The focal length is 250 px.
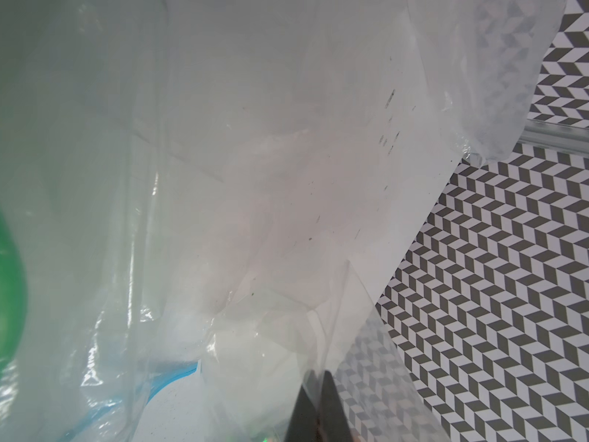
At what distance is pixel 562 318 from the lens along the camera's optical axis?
41.3 cm

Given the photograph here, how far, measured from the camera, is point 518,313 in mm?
452

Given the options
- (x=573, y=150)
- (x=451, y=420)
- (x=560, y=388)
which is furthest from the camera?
(x=451, y=420)

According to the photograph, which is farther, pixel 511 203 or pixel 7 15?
pixel 511 203

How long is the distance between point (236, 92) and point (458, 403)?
25.66 inches

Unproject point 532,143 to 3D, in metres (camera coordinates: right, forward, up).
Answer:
(0.470, 0.479, 0.144)

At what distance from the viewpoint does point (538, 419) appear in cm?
40.3

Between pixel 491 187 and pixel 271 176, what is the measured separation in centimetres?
53.5

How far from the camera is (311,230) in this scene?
0.989ft

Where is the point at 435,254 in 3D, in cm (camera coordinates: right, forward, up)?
(33.4, 56.9, -7.4)

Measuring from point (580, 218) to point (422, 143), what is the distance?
0.339 metres

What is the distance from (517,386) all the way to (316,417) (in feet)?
1.955

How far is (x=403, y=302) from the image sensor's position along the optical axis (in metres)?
0.593

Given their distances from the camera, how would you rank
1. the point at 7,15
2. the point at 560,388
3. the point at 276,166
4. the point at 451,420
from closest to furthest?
the point at 7,15
the point at 276,166
the point at 560,388
the point at 451,420

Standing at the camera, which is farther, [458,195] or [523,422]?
[458,195]

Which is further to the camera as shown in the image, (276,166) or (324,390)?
(276,166)

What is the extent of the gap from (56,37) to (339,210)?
0.882 feet

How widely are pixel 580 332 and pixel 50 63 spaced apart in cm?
70.9

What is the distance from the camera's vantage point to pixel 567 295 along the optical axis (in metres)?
0.416

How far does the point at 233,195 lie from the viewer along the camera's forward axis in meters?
0.218

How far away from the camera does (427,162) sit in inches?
16.56

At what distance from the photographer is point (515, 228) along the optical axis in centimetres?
48.5

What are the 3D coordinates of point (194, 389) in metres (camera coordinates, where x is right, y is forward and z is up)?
(-0.120, 0.290, -0.190)
